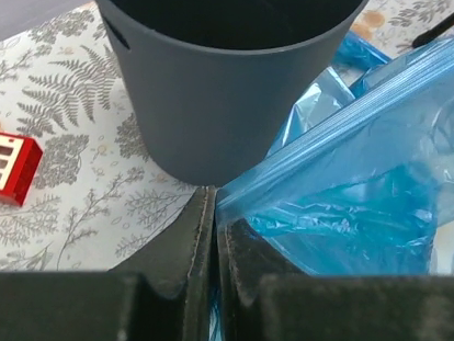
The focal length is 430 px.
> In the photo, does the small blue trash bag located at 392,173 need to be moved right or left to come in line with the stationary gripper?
left
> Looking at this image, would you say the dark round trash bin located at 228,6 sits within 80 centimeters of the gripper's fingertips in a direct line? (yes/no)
yes
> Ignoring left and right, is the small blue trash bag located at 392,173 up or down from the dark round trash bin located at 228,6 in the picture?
down
